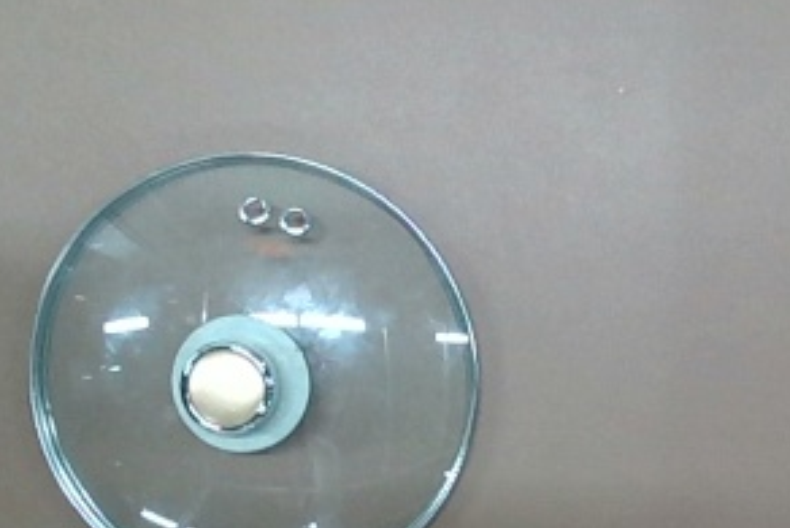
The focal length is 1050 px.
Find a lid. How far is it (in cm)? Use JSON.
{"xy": [255, 361], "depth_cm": 50.5}
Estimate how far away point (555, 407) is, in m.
0.558
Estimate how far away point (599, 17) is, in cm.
53.5
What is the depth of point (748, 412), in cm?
55.8
